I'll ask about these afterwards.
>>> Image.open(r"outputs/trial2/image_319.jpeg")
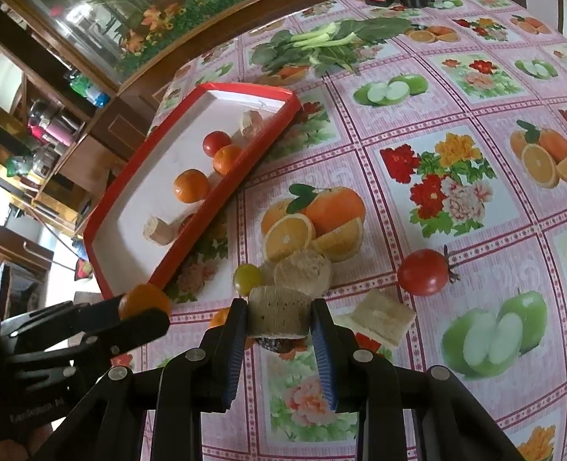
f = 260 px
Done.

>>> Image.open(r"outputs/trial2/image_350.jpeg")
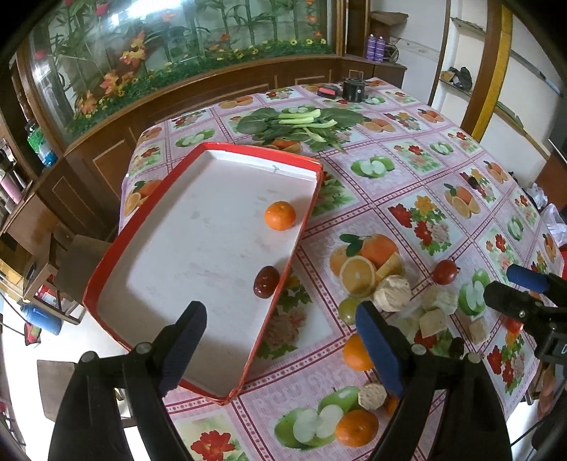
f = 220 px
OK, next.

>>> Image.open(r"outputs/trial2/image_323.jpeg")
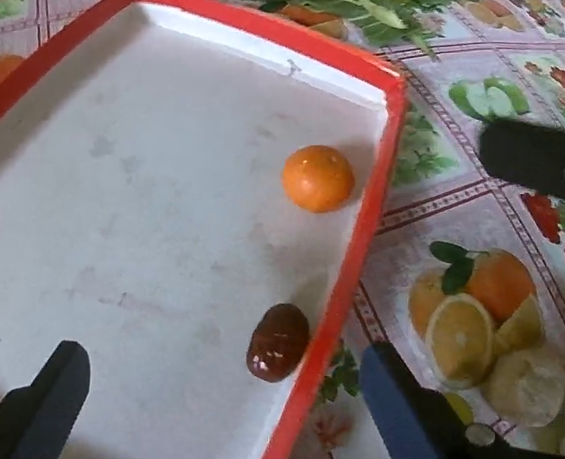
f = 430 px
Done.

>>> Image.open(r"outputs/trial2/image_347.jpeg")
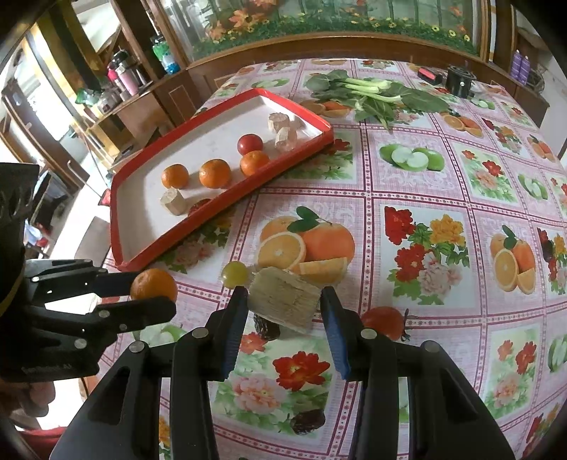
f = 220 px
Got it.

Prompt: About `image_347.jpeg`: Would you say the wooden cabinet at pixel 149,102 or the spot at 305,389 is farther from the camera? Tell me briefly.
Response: The wooden cabinet at pixel 149,102 is further.

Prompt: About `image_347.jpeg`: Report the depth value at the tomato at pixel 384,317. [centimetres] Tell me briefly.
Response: Maybe 12.8 cm.

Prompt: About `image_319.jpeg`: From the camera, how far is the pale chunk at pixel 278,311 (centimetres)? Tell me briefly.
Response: Close to 10.6 cm.

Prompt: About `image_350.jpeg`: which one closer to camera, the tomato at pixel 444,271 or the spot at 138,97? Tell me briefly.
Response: The tomato at pixel 444,271 is closer to the camera.

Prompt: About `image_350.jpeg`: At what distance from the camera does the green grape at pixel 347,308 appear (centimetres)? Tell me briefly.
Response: It's 18.4 cm away.

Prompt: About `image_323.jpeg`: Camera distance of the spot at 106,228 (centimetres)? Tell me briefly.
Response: Estimated at 18.2 cm.

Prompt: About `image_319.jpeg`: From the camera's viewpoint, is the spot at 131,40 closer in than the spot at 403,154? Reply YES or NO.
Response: NO

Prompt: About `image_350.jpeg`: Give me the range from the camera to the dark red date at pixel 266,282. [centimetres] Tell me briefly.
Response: Depth: 19.4 cm.

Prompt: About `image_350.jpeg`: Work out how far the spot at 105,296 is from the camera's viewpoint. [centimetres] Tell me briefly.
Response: 19.0 cm, roughly.

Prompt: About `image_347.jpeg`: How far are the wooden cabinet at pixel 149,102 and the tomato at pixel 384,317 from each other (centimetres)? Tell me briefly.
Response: My estimate is 150.9 cm.

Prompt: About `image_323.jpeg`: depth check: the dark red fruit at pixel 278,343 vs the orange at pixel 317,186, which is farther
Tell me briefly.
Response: The orange sits farther back.

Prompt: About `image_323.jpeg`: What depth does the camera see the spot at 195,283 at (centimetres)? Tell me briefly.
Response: 17.7 cm from the camera.

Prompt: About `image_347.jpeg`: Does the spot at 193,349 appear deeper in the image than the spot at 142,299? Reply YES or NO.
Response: NO

